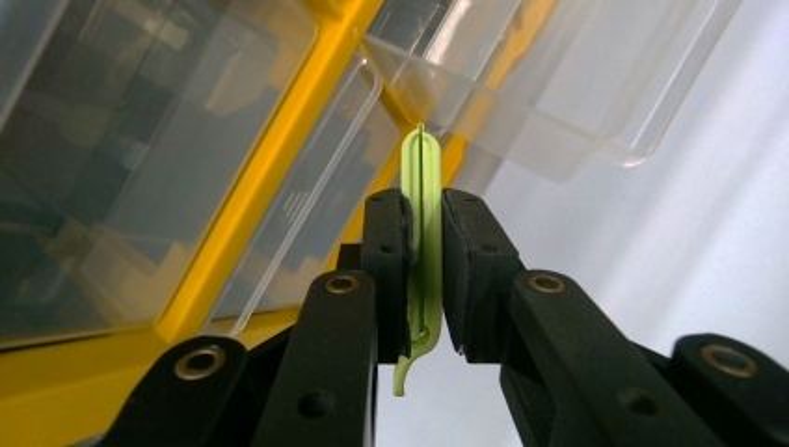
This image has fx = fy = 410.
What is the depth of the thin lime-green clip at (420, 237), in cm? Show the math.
Actual size ~ 5.3 cm
Opposite edges: (417, 357), (424, 133)
Apparent size = sqrt((424 - 417)**2 + (357 - 133)**2) = 224 px
Distance = focal length * actual size / apparent size = 410 * 5.3 / 224 = 9.7 cm
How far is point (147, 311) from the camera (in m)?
0.13
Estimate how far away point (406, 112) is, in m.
0.20
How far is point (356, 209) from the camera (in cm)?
22.2
